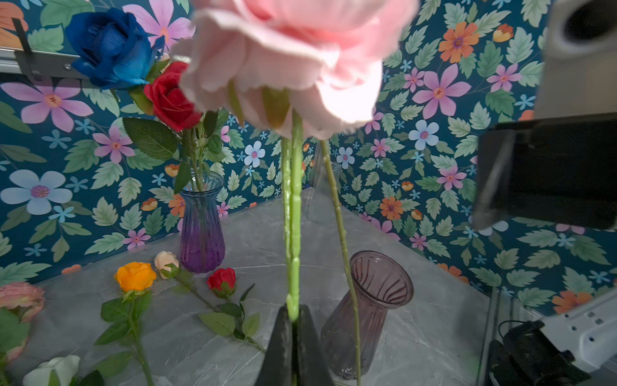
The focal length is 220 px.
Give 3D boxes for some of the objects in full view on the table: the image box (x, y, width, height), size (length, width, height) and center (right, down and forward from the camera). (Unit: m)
1. yellow artificial rose: [114, 262, 42, 30], [0.054, 0.053, 0.052], [-0.368, 0.176, 0.443] m

